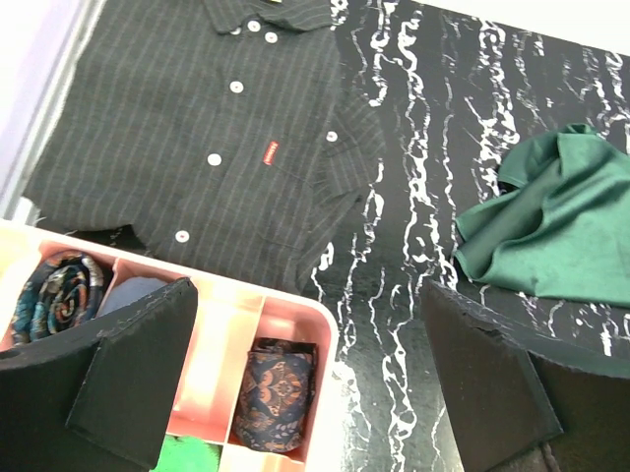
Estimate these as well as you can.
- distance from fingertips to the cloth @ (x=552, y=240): 0.43 m
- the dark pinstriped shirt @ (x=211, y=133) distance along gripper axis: 0.25 m
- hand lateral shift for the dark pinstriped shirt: left 0.11 m
